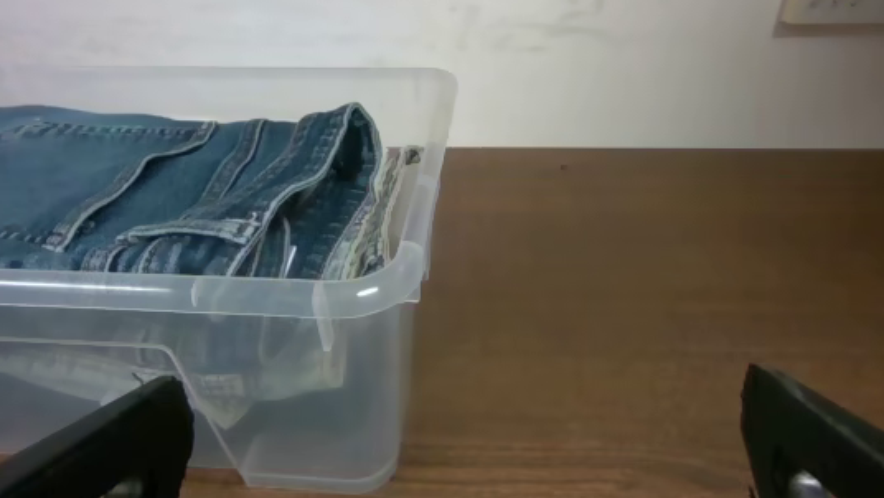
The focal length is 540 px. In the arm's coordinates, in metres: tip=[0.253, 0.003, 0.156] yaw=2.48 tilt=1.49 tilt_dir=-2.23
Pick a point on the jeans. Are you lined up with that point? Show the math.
Jeans: at (137, 185)
Going straight down, the gripper lands: below the picture
Offset right in the picture ≈ -0.173 m
Offset up in the picture ≈ 0.198 m
Picture right, in the arm's axes = (cos(yaw), sin(yaw)) = (cos(2.48), sin(2.48)) = (-0.789, 0.614)
Picture up, in the arm's axes = (-sin(yaw), cos(yaw)) = (-0.614, -0.789)
Move = offset right × picture right + offset up × picture up = -0.173 × (-0.789, 0.614) + 0.198 × (-0.614, -0.789) = (0.015, -0.262) m
New position = tip + move = (0.253, 0.003) + (0.015, -0.262) = (0.268, -0.259) m
Length of the move = √(0.015² + (-0.262)²) = 0.262 m
Lined up (within 0.02 m)? 0.262 ≥ 0.02, so no
